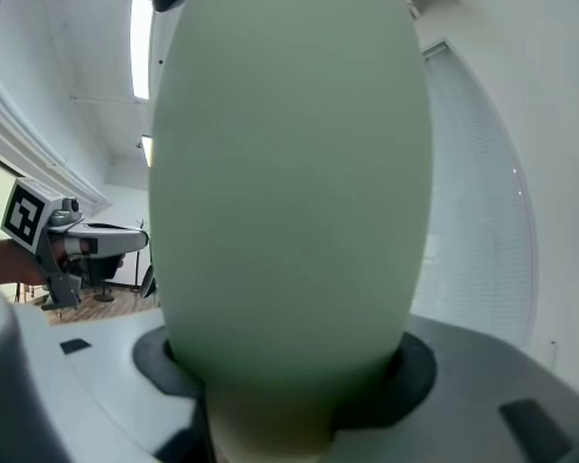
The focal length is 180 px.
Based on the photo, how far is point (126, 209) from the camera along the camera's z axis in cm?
350.4

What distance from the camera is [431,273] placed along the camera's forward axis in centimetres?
69.0

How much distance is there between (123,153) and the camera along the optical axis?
3.263 m

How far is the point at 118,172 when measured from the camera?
3355 millimetres

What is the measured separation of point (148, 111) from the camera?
217.0 centimetres

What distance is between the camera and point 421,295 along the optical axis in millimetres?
716

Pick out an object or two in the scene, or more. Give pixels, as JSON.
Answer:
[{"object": "board", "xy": [294, 143]}]

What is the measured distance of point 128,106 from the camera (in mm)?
1944

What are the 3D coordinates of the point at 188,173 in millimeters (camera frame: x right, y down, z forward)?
(-32, -18, 49)

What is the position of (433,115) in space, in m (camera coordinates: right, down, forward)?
(0.780, -0.583, 0.671)

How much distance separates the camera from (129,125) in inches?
94.25
